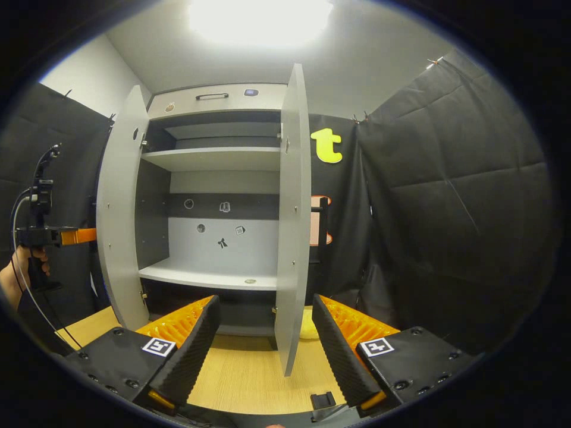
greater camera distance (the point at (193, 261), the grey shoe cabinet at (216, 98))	point at (193, 261)
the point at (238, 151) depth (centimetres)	52.1
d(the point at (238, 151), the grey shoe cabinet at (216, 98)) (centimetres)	23.6
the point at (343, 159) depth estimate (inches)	42.4
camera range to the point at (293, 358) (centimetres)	28.0
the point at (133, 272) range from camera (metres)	0.429
